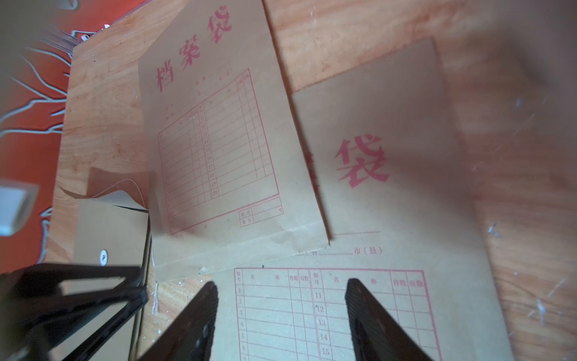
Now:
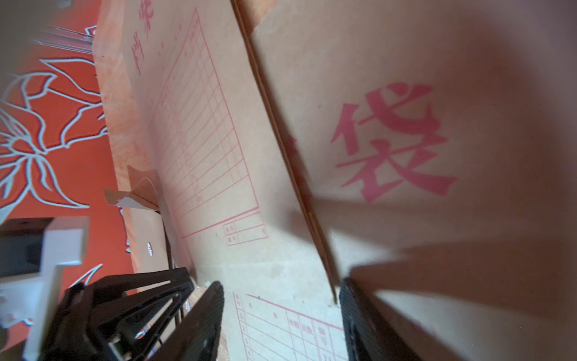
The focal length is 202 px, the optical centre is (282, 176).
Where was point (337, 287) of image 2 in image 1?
[330, 239]
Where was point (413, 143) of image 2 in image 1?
[374, 159]
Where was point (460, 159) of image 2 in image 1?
[391, 167]
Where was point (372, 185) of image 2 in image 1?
[354, 179]
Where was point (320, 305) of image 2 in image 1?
[317, 255]
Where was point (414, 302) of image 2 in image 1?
[372, 235]
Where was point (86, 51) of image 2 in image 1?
[64, 49]
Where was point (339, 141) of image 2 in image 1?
[339, 157]
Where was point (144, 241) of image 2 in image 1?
[96, 249]
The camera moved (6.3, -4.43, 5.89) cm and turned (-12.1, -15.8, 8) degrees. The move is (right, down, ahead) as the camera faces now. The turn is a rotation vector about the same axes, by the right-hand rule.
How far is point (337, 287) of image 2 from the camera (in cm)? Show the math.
Match in image 1: (330, 239)
Lens distortion: small, but non-square pixels can throw off triangulation
Estimated depth ≈ 9.7 cm
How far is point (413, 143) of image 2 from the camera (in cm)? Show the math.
Match in image 1: (374, 159)
Lens distortion: small
Corrected for the turn = (374, 159) rotated by (12.1, 15.8, -8) degrees = (453, 86)
Parallax in y = 86 − 143 = -57 px
Pixels from centre = 86 − 176 = -90 px
Depth = (focal length × move down − pixels from centre × move ahead) / parallax = (202 × (-4.43) − (-90) × 5.89) / (-57) = (-894.86 − (-530.1)) / (-57) = -364.76 / (-57) = 6.4 cm
